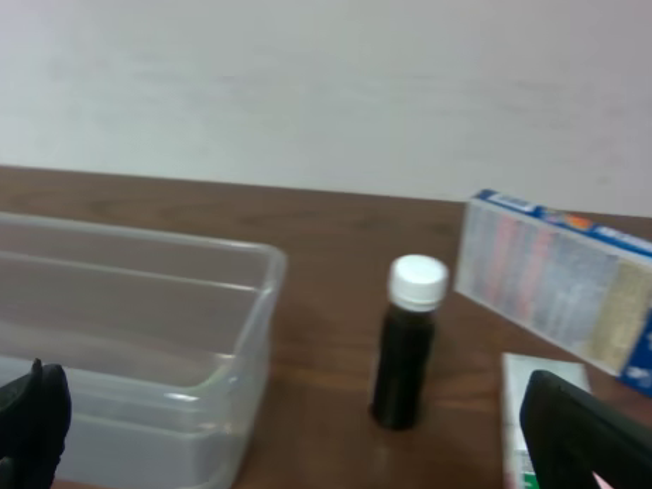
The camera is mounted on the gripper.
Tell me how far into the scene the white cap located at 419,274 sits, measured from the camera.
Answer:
25 centimetres.
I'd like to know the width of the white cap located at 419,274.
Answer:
3 centimetres.
